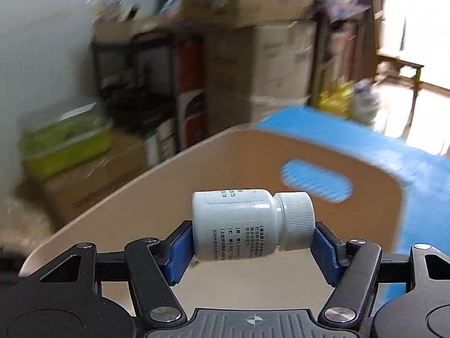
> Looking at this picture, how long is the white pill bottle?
That's around 2.0 inches.
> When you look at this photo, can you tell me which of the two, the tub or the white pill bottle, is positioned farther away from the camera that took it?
I think the tub.
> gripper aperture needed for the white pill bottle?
Approximately 1.2 inches.
